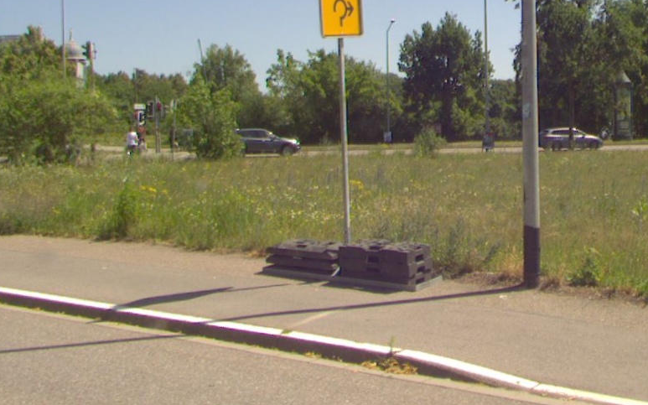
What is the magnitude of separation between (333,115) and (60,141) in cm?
4657

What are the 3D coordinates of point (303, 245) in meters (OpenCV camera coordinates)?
(-0.18, 0.40, 8.34)

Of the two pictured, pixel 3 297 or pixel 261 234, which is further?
pixel 261 234

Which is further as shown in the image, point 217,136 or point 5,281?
point 217,136

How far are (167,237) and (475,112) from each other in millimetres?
69594

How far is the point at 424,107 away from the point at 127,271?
208 feet

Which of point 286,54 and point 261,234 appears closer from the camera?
point 261,234

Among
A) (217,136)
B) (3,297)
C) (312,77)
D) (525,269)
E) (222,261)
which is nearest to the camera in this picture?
(525,269)

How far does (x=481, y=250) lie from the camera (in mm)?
8255

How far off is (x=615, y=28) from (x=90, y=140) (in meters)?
28.5

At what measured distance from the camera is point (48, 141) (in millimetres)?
29241

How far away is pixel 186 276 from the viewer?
28.1 feet

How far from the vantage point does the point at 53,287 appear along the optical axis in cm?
845

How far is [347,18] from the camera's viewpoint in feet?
25.8

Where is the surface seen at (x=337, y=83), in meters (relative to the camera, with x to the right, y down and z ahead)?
(1.24, -9.56, 68.91)

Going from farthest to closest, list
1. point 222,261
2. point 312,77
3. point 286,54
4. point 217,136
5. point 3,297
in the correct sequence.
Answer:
point 286,54 → point 312,77 → point 217,136 → point 222,261 → point 3,297

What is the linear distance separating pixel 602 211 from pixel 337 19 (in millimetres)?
6933

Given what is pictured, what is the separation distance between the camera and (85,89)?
1220 inches

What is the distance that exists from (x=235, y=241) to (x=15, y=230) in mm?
4081

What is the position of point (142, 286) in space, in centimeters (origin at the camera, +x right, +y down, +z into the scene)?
(-169, 75, 829)

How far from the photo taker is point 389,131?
7033 cm

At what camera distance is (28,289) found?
846cm

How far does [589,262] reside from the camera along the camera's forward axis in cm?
795
